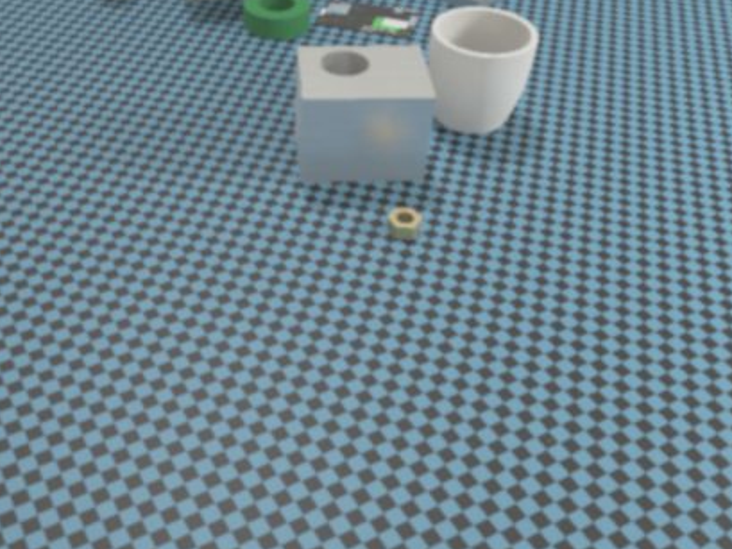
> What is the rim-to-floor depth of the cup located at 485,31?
6 centimeters.
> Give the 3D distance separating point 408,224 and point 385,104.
8 centimeters.
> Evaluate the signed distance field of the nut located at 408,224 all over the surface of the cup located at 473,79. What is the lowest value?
11 centimeters.
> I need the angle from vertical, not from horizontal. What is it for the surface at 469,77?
2 degrees.
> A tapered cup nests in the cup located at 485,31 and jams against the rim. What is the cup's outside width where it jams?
7 centimeters.
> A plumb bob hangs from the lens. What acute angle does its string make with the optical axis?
47 degrees.
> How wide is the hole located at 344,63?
3 centimeters.
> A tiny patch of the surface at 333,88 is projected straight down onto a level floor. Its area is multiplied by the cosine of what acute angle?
1 degree.
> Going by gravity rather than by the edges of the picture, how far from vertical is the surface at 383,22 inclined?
90 degrees.
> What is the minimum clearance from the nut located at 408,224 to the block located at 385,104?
4 centimeters.
